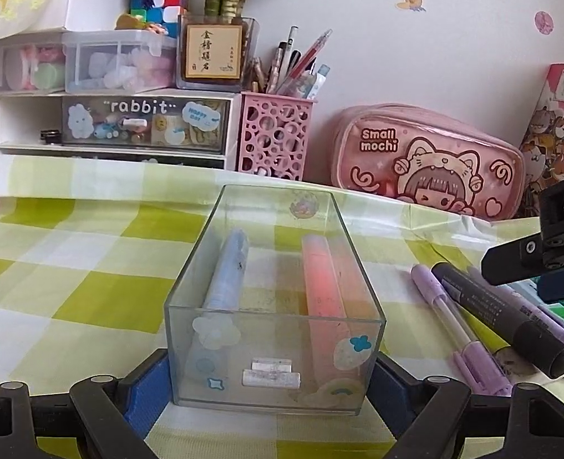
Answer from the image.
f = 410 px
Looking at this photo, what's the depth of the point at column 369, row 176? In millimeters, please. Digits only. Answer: 414
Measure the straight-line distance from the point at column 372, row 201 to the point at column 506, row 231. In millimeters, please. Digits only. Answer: 147
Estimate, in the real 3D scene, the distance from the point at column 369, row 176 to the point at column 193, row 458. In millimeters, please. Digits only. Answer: 341
